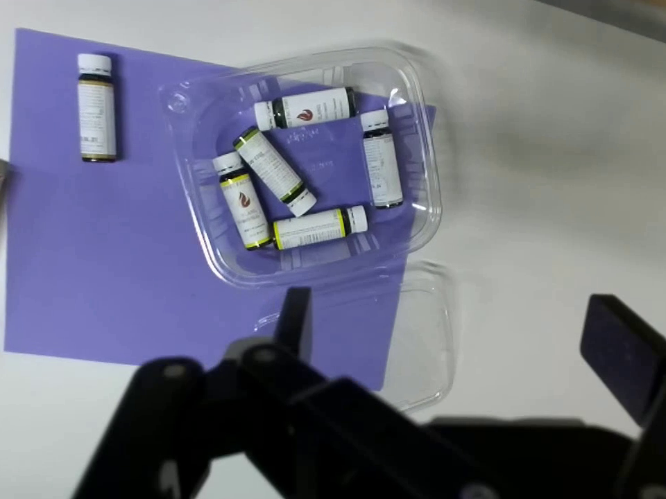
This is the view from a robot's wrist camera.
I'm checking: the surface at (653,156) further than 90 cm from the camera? no
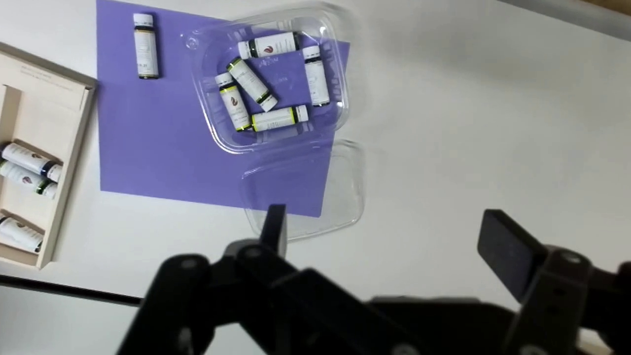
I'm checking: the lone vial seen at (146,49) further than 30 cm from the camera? yes
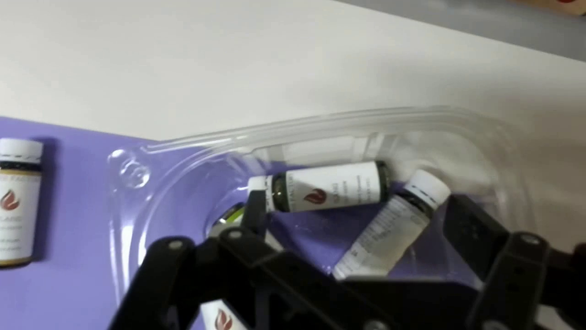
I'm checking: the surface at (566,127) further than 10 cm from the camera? yes
